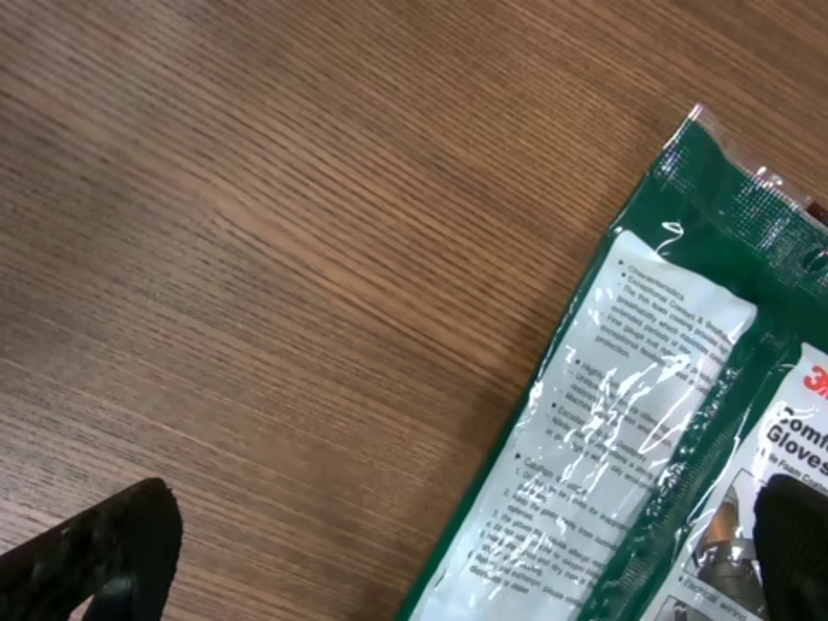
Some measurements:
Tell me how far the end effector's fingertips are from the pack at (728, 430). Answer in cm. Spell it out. Twelve centimetres.
